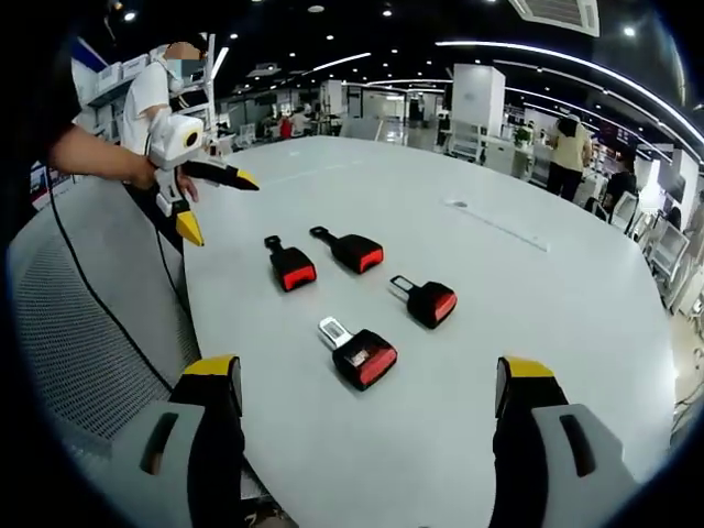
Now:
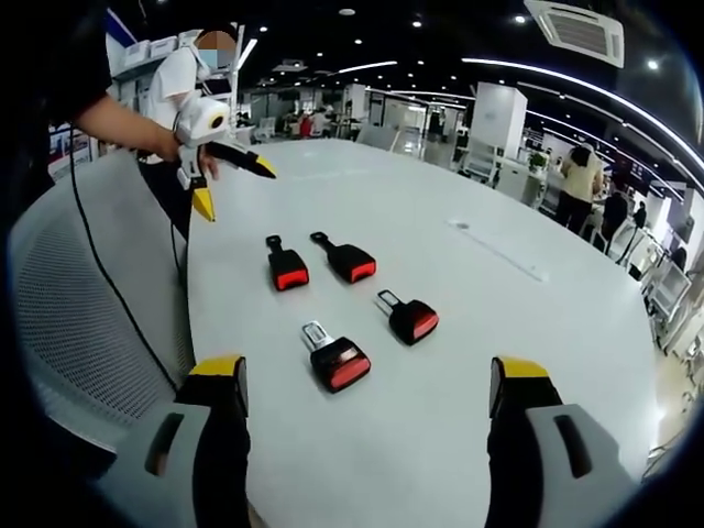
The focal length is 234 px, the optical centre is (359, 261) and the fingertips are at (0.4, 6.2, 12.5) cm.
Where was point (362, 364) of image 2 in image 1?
[389, 355]
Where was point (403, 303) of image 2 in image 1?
[418, 286]
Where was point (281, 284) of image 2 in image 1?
[287, 284]
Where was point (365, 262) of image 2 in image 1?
[372, 250]
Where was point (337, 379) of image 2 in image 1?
[365, 375]
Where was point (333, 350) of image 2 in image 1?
[356, 345]
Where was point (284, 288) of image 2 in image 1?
[291, 288]
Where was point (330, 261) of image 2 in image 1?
[334, 254]
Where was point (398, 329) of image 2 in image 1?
[418, 313]
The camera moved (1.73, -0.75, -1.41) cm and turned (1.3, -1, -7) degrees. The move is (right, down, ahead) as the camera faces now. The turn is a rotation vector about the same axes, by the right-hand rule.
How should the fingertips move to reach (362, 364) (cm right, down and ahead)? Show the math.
Match in image 1: (389, 355)
Lens distortion: too large to triangulate
Estimated depth ≈ 22.3 cm
Right of the camera ≈ 0.3 cm
Down from the camera ≈ 10.6 cm
Offset = (right, down, depth) − fingertips = (0.3, 10.6, 22.3) − (0.4, 6.2, 12.5) = (-0.1, 4.4, 9.8) cm
Would the fingertips close on that exact spot? no
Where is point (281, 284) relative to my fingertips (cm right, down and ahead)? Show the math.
Match in image 1: (287, 284)
Lens distortion: small
Without the rotation = (287, 284) rotated by (-1.3, 1, 7) degrees = (289, 281)
Disparity in x = 289 − 281 = 8 px, too small to triangulate
Estimated depth ≈ 32.0 cm
Right of the camera ≈ -11.3 cm
Down from the camera ≈ 3.3 cm
Offset = (right, down, depth) − fingertips = (-11.3, 3.3, 32.0) − (0.4, 6.2, 12.5) = (-11.7, -2.9, 19.5) cm
Would the fingertips close on that exact spot? no
